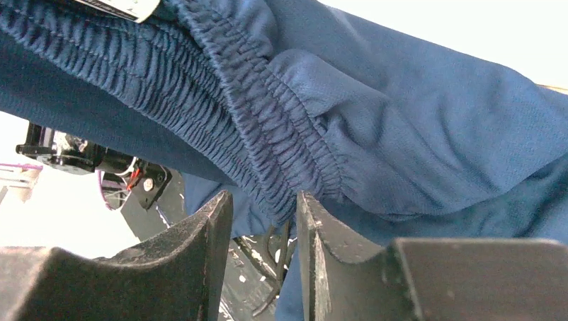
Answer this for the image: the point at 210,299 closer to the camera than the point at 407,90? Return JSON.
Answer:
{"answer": true}
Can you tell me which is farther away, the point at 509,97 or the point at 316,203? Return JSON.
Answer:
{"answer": "point at 509,97"}
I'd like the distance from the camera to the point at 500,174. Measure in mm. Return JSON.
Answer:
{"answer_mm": 205}
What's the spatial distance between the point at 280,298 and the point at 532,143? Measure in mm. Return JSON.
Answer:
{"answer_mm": 242}
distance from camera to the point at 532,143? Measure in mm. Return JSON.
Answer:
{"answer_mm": 199}
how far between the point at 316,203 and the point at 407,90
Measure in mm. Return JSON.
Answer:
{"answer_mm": 148}
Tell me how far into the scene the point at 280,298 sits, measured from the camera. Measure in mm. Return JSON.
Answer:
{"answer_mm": 299}
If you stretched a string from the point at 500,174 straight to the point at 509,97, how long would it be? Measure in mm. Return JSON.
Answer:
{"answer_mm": 52}
